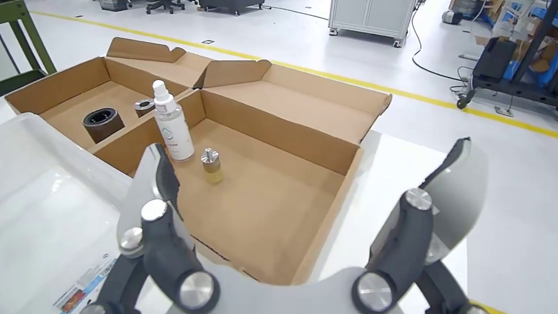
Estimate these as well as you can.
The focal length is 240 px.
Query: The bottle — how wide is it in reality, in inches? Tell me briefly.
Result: 1.6 inches, roughly.
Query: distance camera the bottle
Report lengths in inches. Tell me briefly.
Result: Close to 13.8 inches.
